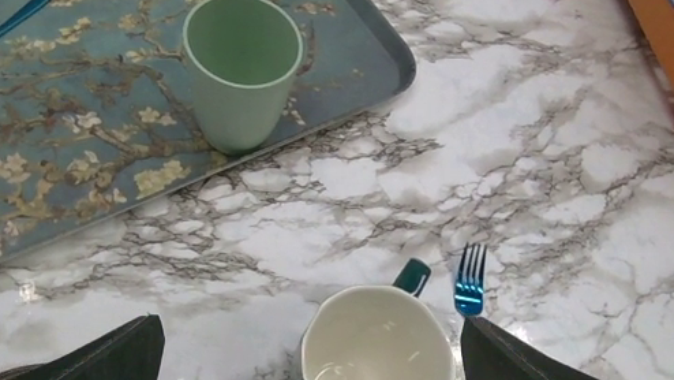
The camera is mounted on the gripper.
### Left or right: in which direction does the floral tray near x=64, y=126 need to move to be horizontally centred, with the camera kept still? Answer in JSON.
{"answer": "right"}

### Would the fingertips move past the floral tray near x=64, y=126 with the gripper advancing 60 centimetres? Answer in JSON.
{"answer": true}

